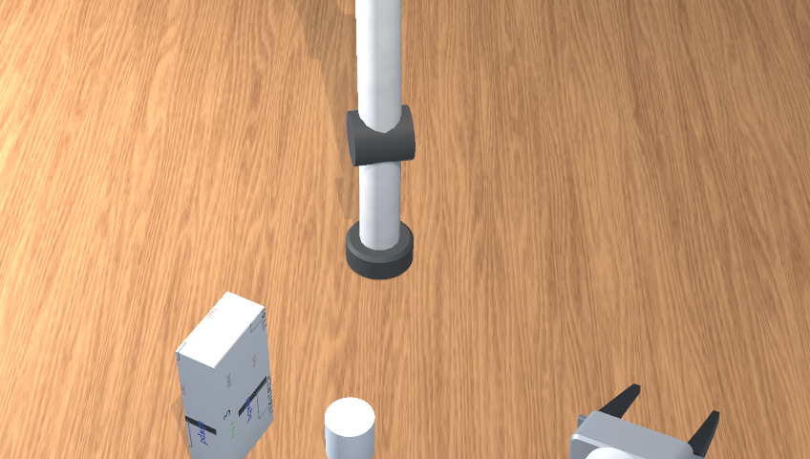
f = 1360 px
the spot at pixel column 711, row 251 vs the box at column 226, row 380 farther: the spot at pixel column 711, row 251
farther from camera (the spot at pixel column 258, row 163 vs the spot at pixel column 593, row 406): the spot at pixel column 258, row 163
shallower of the spot at pixel column 96, row 282 and the spot at pixel column 624, row 404: the spot at pixel column 624, row 404
depth of the cylinder at column 350, row 429: 1.3 m
